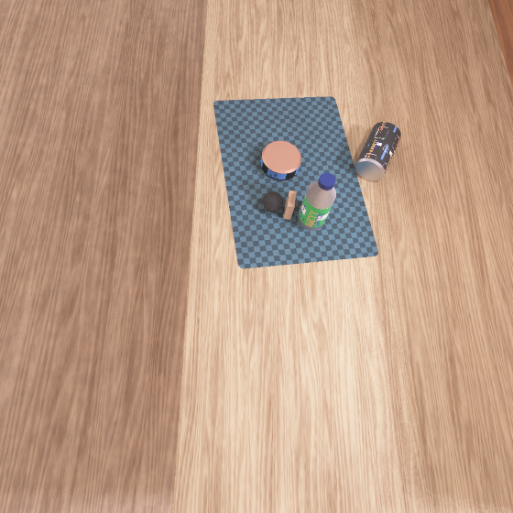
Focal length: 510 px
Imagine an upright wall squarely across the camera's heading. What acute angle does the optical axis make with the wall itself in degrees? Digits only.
27
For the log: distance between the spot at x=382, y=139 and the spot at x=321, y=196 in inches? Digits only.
9.7
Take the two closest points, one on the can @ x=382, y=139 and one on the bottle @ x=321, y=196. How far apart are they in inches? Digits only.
5.0
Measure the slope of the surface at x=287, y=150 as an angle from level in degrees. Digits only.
0
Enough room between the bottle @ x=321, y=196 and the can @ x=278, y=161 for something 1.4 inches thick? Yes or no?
Yes
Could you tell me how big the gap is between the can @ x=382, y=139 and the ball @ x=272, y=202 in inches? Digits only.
7.3
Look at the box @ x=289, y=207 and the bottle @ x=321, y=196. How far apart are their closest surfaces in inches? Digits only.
0.6
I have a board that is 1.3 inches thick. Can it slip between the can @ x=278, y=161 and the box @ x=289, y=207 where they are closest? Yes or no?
Yes
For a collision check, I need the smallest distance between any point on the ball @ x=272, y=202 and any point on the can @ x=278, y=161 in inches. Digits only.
1.8
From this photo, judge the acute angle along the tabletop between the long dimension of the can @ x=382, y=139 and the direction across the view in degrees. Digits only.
64
